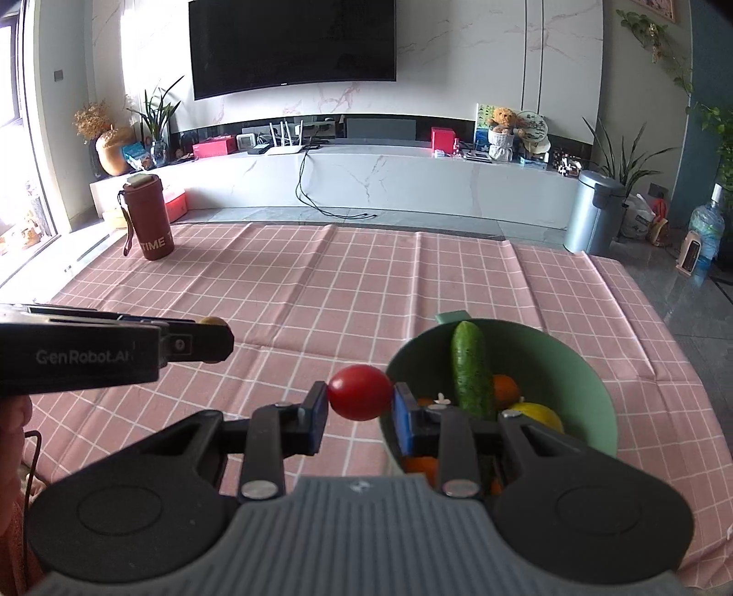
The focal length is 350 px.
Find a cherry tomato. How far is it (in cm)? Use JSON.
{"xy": [360, 399], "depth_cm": 13.5}
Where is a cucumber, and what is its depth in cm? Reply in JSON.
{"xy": [470, 367], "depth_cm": 27.7}
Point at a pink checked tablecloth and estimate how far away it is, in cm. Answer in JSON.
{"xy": [321, 284], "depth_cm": 50.9}
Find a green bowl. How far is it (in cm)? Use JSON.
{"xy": [591, 390], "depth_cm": 24.9}
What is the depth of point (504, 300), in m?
0.47
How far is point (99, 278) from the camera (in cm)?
55.2
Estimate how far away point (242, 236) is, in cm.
65.3
